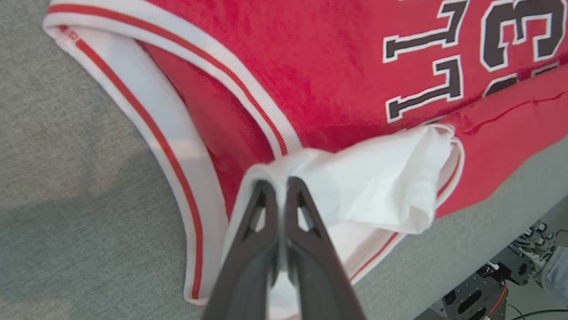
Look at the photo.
Give an estimate of the distance between the point at 177,117 and the point at 3,244. [centimetres] Use a full sentence.
Answer:
The actual distance between the point at 177,117 and the point at 3,244 is close to 9.6 centimeters.
Give an estimate of the distance between the point at 27,105 and the point at 140,268. [centimetres] Use a full sentence.
Answer:
The actual distance between the point at 27,105 and the point at 140,268 is close to 9.2 centimeters.
Give an estimate of the distance between the point at 74,101 and the point at 28,152. [centimetres] Use a full sentence.
Answer:
The actual distance between the point at 74,101 and the point at 28,152 is close to 3.0 centimeters.
I want to know how far the point at 177,117 is from the camera. [centimetres] Tell me briefly.
Answer:
The depth of the point at 177,117 is 16.2 centimeters.
depth of the point at 74,101
[centimetres] Answer in a sentence.
Answer:
The camera's distance to the point at 74,101 comes out to 15.0 centimeters.
Give me the depth of the point at 3,244. [centimetres] Use a full sentence.
Answer:
Relative to the camera, the point at 3,244 sits at a depth of 14.8 centimeters.
Which is the more faraway one, the point at 140,268 or the point at 28,152? Use a full sentence.
Answer:
Of the point at 140,268 and the point at 28,152, the more remote from the camera is the point at 140,268.
